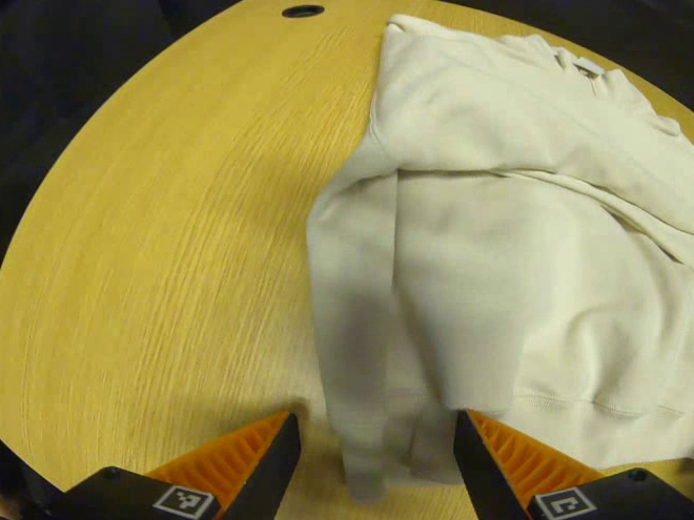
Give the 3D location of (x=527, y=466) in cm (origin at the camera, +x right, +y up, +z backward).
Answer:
(5.6, -7.5, -7.6)

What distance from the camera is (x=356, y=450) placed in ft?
0.438

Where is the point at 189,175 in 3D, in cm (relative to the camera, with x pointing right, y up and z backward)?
(-9.1, 5.6, -17.4)

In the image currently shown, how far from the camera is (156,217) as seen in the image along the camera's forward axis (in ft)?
0.548

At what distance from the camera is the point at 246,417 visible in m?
0.141

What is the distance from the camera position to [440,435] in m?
0.131

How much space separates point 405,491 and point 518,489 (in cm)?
9.1

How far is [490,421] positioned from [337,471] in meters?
0.081

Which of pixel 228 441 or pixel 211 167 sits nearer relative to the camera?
pixel 228 441

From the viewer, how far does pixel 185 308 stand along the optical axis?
15.4cm

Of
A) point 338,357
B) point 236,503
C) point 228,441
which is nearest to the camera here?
point 236,503

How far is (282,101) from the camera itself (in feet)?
0.619

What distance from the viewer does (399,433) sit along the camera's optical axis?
136mm

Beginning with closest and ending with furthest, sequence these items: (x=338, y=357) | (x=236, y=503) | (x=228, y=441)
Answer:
(x=236, y=503)
(x=228, y=441)
(x=338, y=357)

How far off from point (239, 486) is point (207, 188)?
0.160 m

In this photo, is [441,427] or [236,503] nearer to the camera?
[236,503]

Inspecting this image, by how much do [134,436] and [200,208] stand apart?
14.8 cm

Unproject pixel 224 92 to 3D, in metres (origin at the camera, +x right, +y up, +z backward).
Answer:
(-0.086, 0.129, -0.192)

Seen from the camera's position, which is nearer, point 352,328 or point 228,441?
point 228,441

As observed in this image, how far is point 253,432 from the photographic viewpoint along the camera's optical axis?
0.111 metres

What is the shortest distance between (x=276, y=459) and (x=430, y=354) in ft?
0.271

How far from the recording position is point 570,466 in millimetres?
69
